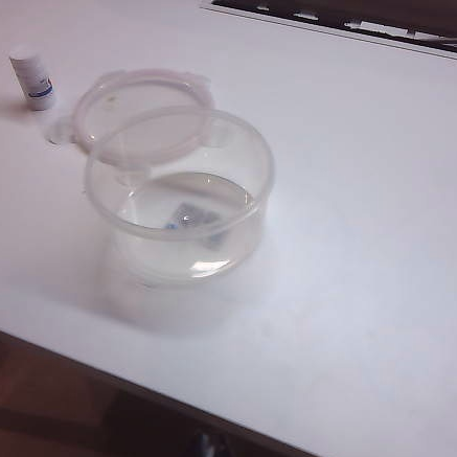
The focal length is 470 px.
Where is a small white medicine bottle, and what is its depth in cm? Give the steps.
Position in the image: (31, 78)
Edge pixels: (22, 51), (45, 109)
Apparent span = sqrt((45 - 22)**2 + (109 - 51)**2) = 62 px
Actual span ~ 6.6 cm
Distance = focal length * actual span / apparent span = 470 * 6.6 / 62 = 50.0 cm
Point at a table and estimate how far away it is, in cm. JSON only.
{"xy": [412, 263], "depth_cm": 42.5}
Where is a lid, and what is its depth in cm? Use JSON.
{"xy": [135, 99], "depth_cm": 57.2}
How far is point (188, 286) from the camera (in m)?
0.409
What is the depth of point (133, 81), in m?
0.590
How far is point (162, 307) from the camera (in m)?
0.396
